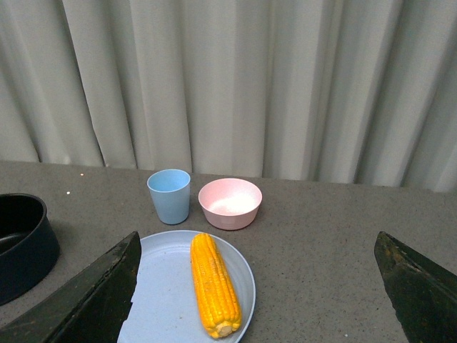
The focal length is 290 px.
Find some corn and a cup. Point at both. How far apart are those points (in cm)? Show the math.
Corn: pixel (219, 309), depth ≈ 33.1 cm
Cup: pixel (168, 185), depth ≈ 55.1 cm
Gap across the image ≈ 17.2 cm
Depth gap = 55.1 − 33.1 = 22.0 cm
Total distance = √(gap across the image² + depth gap²) = √(17.2² + 22.0²) = 27.9 cm
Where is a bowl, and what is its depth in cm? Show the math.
Position in the image: (229, 200)
Edges: (200, 204), (259, 204)
Apparent size = 259 − 200 = 59 px
Physical size ≈ 11.3 cm
Distance from the camera = focal length × physical size ÷ apparent size = 290 × 11.3 ÷ 59 = 55.5 cm
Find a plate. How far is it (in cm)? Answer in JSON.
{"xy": [164, 316], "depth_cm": 37.3}
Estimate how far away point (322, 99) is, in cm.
60.8
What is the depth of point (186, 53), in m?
0.573
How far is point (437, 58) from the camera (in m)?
0.511
